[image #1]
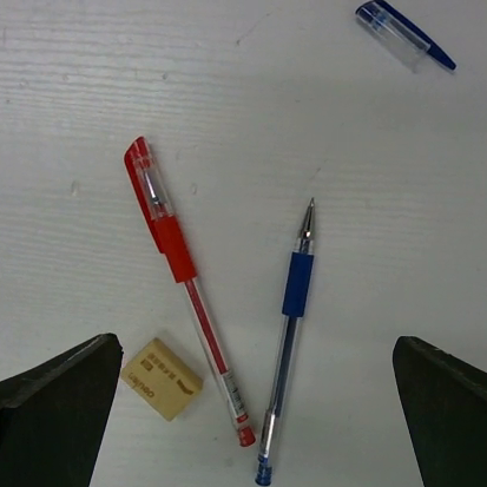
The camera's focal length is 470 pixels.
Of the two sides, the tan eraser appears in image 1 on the left.
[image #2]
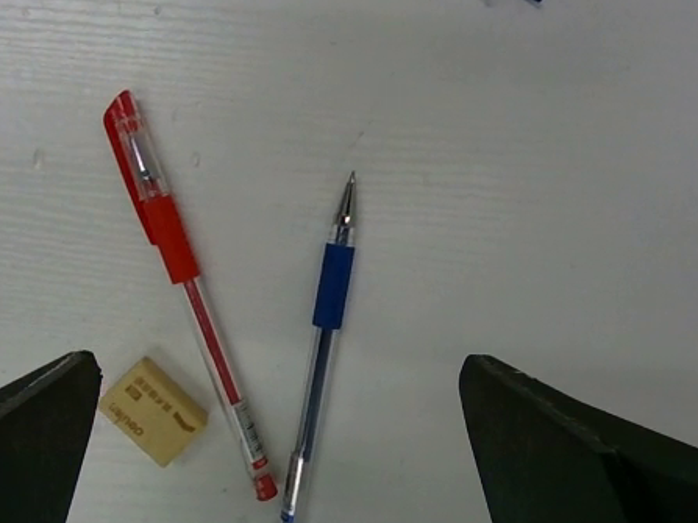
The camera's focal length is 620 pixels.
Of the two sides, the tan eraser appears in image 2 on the left.
